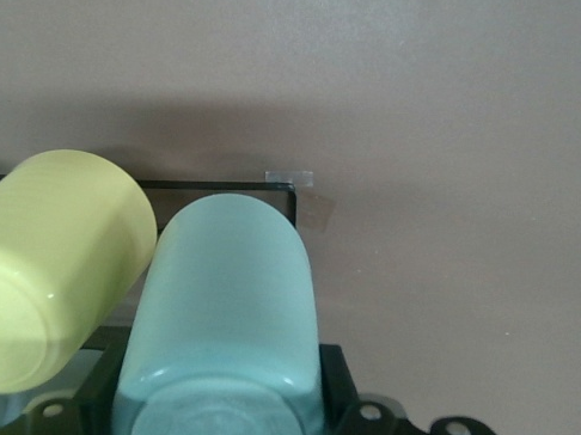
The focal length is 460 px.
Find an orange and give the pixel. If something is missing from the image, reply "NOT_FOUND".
NOT_FOUND

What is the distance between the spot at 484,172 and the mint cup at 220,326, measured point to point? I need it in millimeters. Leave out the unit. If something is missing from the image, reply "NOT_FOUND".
237

